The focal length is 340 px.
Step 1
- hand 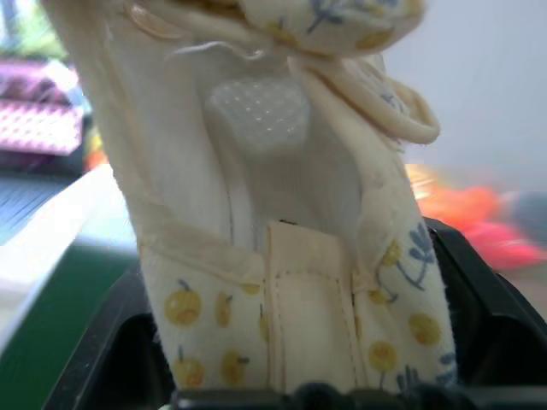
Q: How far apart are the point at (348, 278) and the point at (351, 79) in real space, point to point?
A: Around 3.7 centimetres.
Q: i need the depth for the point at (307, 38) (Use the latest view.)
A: Around 5.7 centimetres.
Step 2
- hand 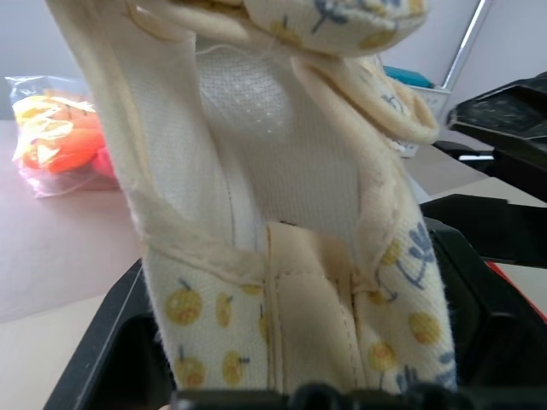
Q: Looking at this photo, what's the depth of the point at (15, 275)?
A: Around 24.9 centimetres.
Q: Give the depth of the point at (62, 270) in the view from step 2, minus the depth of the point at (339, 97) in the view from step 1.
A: 19.6 centimetres.
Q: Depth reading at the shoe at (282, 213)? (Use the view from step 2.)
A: Around 8.8 centimetres.
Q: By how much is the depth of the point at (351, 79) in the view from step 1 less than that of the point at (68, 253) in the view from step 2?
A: 21.3 centimetres.
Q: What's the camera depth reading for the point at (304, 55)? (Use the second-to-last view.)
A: Around 6.2 centimetres.
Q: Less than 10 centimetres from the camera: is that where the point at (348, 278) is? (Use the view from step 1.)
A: Yes.
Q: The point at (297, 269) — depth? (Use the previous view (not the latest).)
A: Around 6.4 centimetres.
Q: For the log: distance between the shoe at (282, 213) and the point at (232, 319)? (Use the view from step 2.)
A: Around 3.4 centimetres.
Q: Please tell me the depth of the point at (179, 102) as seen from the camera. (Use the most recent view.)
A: Around 6.8 centimetres.
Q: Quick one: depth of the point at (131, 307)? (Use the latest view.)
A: Around 6.2 centimetres.
